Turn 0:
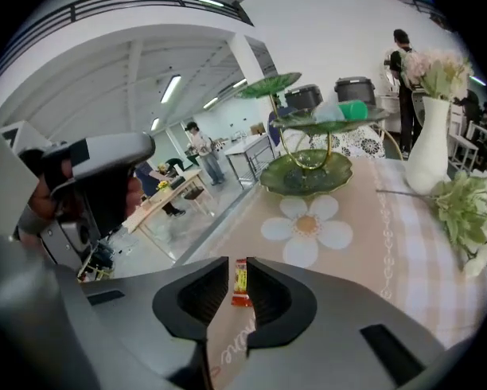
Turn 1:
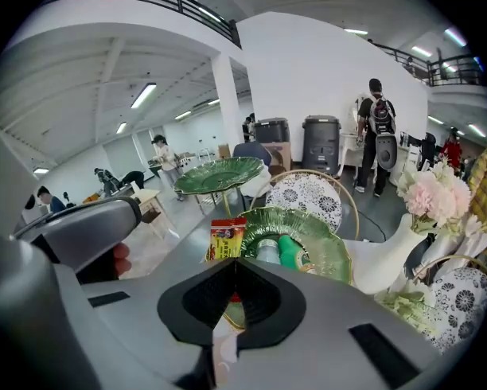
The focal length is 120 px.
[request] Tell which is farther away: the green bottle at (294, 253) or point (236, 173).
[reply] point (236, 173)
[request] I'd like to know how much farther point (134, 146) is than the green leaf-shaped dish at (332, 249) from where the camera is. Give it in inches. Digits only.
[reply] 150.1
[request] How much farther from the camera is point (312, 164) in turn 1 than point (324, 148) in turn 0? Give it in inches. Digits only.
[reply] 48.2
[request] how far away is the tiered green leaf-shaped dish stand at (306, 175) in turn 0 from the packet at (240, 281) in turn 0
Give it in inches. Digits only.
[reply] 11.8
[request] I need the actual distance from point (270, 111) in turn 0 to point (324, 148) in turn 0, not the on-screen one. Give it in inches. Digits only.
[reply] 66.1
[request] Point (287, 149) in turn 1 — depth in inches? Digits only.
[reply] 66.7
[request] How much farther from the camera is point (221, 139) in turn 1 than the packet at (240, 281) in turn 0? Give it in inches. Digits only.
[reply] 193.0
